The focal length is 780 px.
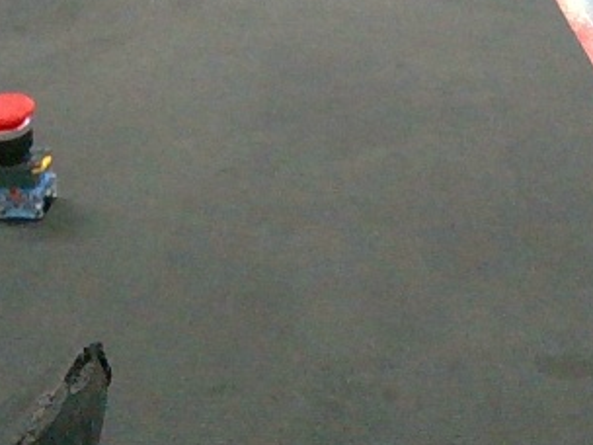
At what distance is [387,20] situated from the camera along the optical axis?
0.856m

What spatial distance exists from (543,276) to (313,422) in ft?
0.580

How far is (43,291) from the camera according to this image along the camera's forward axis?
1.517 feet

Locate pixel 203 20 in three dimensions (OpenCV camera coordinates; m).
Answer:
(-0.101, -0.223, 0.865)

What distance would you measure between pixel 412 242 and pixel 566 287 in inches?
3.88

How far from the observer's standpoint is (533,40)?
803 millimetres

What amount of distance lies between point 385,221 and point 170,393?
19.3cm

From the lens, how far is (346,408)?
0.379 metres

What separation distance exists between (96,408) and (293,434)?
27.8cm

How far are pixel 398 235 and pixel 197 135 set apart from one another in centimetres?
20.7

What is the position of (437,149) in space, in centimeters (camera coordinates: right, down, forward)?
(11.0, -5.7, 60.3)

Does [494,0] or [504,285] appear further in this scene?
[494,0]

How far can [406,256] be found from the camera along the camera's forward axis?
48.4cm

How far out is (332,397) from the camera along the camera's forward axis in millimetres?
385

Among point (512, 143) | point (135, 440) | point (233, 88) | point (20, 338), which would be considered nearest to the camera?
point (135, 440)

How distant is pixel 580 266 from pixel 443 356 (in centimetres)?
12.2

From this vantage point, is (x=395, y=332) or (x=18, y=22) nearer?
(x=395, y=332)

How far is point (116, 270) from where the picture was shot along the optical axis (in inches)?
18.84

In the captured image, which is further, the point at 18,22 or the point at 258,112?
the point at 18,22

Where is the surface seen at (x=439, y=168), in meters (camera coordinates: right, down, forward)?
(0.107, -0.040, 0.578)

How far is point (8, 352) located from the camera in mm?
422

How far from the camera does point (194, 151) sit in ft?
1.987

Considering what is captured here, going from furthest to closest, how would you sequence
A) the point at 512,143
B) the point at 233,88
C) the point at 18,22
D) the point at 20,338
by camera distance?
the point at 18,22, the point at 233,88, the point at 512,143, the point at 20,338
